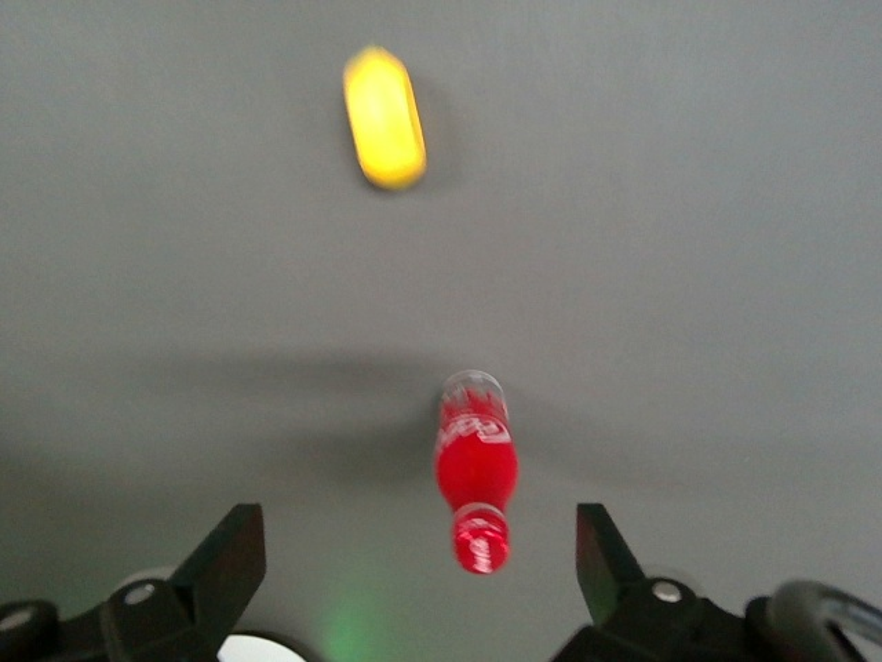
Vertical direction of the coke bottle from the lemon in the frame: down
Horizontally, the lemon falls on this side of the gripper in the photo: left
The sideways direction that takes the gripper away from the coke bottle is left.
